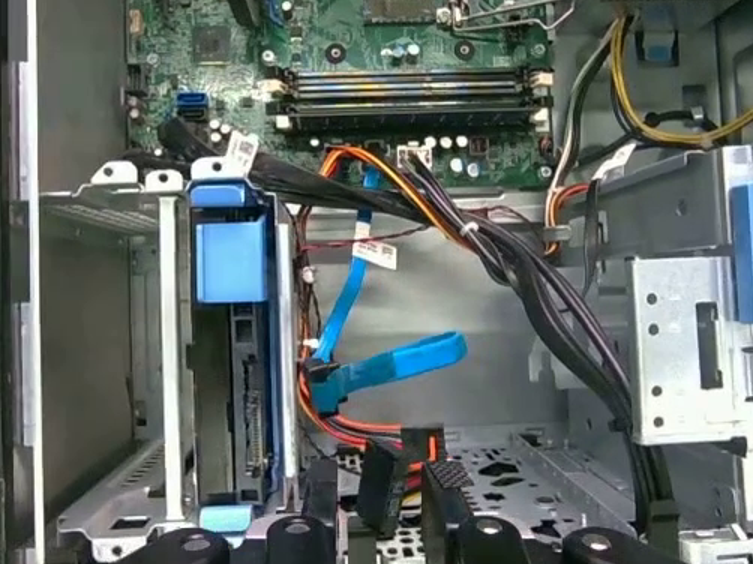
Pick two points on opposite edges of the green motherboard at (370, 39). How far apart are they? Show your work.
Real size ≈ 24.3 cm
Opposite edges: (129, 39), (548, 39)
Size in the image = 548 − 129 = 419 px
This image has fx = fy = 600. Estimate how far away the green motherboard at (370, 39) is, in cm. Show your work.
Distance from the camera = focal length × real size / size in the image = 600 × 24.3 / 419 = 34.8 cm
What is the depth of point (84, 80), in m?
0.272
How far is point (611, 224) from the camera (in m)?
0.281
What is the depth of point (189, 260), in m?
0.201
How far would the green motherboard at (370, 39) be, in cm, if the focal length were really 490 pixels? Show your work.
Distance from the camera = focal length × real size / size in the image = 490 × 24.3 / 419 = 28.4 cm
